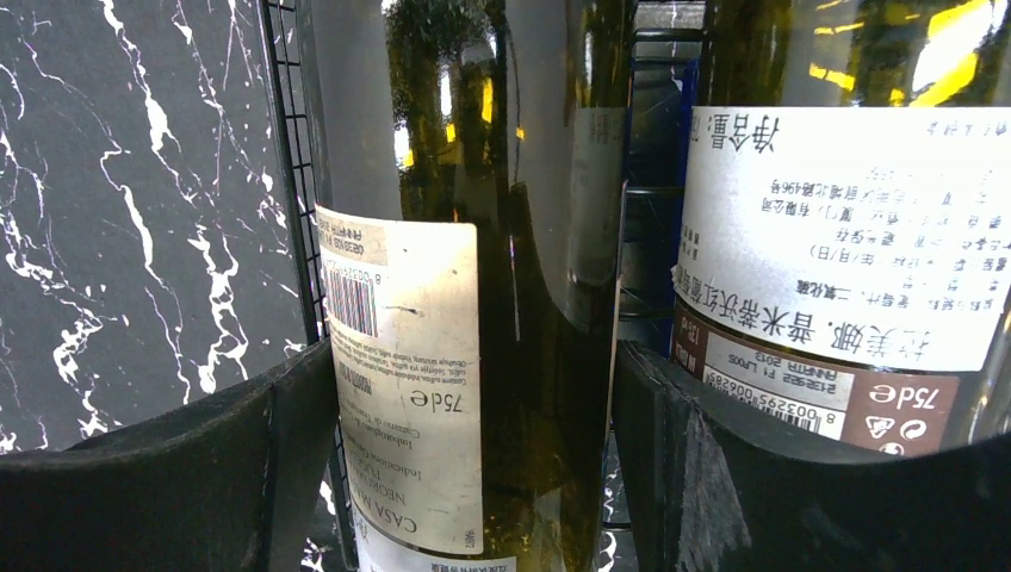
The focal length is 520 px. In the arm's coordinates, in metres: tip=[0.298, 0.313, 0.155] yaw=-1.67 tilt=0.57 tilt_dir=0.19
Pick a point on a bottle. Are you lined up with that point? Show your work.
Bottle: at (469, 89)
Going straight down, the gripper lands at: (479, 352)
Error right in the image: about 0.007 m
Error up in the image: about 0.069 m
Image right, in the arm's axes = (cos(yaw), sin(yaw)) = (cos(-1.67), sin(-1.67)) = (-0.099, -0.995)
Image up, in the arm's axes = (-sin(yaw), cos(yaw)) = (0.995, -0.099)
Move = error right * image right + error up * image up = 0.007 * (-0.099, -0.995) + 0.069 * (0.995, -0.099) = (0.068, -0.014) m
Target = tip + move = (0.298, 0.313) + (0.068, -0.014) = (0.366, 0.299) m
Length of the move = sqrt(0.068^2 + (-0.014)^2) = 0.069 m
Lined up (within 0.02 m)? 0.069 >= 0.02, so no
